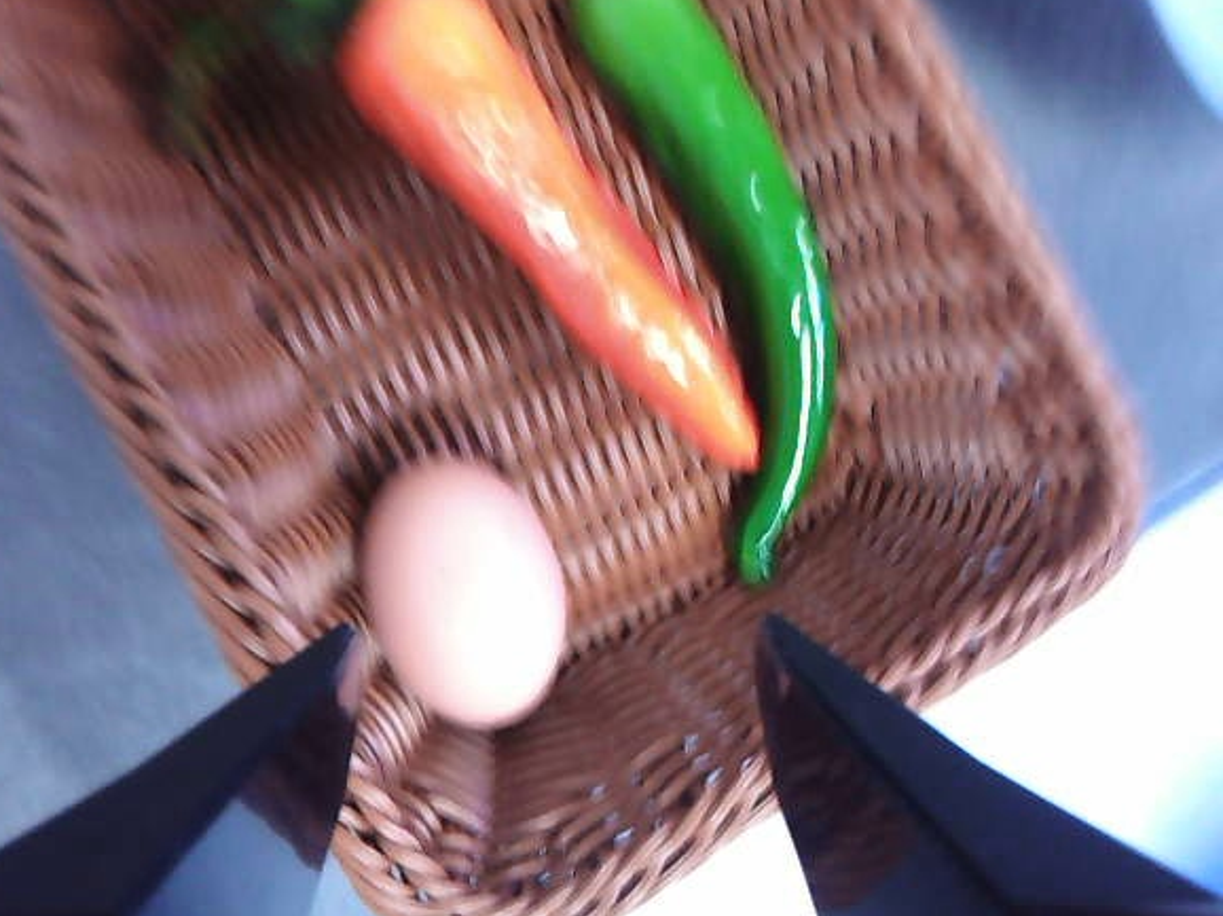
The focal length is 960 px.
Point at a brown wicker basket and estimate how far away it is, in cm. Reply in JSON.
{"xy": [147, 331], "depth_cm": 18.9}
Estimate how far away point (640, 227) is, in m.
0.243
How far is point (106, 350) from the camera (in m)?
0.183
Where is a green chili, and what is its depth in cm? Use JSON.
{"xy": [737, 204], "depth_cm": 23.8}
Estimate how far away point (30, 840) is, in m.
0.075
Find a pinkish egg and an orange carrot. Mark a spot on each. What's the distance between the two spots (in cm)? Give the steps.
Pinkish egg: pixel (464, 589), depth ≈ 21.0 cm
Orange carrot: pixel (546, 204), depth ≈ 22.9 cm
Difference across the image ≈ 9.0 cm
Depth difference = 22.9 − 21.0 = 1.9 cm
Distance = √(difference across the image² + depth difference²) = √(9.0² + 1.9²) = 9.2 cm
